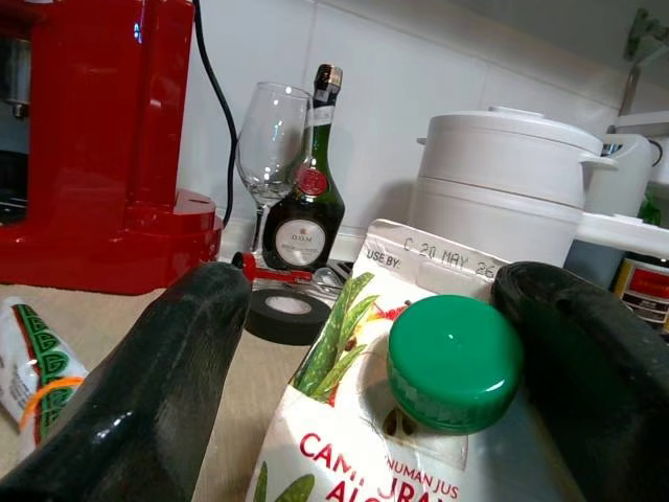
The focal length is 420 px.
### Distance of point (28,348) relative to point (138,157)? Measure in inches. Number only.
7.7

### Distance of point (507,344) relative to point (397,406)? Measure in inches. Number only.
0.9

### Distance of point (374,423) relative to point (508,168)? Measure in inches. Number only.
15.9

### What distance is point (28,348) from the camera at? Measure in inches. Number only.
7.1

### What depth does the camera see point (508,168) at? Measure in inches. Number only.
16.9

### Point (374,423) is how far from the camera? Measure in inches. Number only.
3.2

